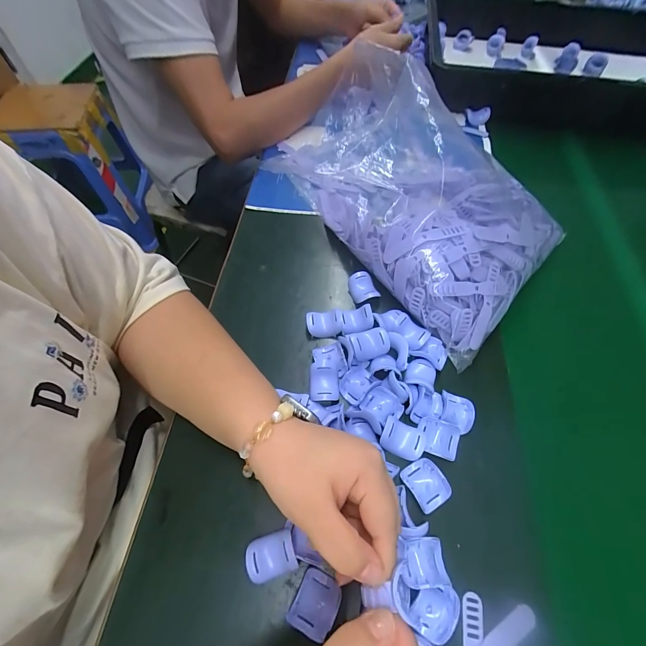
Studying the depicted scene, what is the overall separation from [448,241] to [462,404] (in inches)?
6.52

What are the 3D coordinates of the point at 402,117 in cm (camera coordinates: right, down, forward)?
(13.1, -33.7, 53.8)

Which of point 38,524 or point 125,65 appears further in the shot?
point 125,65

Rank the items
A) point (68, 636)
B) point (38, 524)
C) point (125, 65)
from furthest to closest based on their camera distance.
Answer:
point (125, 65)
point (68, 636)
point (38, 524)

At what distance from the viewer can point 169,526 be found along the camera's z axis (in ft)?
0.910

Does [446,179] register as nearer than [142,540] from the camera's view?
No

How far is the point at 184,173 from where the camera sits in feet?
2.384

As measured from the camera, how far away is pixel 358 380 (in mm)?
333

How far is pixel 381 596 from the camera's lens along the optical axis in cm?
18.3

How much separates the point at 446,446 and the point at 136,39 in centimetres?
64.4

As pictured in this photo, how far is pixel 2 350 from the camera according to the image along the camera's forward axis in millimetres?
188

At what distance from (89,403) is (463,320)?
1.082 feet

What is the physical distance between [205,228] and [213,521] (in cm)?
75.6

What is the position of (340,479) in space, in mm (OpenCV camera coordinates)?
(11, 96, 201)

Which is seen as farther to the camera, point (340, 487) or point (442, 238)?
point (442, 238)

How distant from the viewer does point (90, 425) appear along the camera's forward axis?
226mm

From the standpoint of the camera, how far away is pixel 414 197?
1.529ft

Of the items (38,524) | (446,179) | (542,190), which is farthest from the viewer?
(542,190)

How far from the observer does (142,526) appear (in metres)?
0.276

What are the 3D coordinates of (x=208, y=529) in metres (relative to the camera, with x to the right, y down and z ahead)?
(-0.097, 0.176, 0.279)

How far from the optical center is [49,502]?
197 millimetres

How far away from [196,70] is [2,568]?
23.25 inches

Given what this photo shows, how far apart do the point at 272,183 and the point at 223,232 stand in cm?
40.8
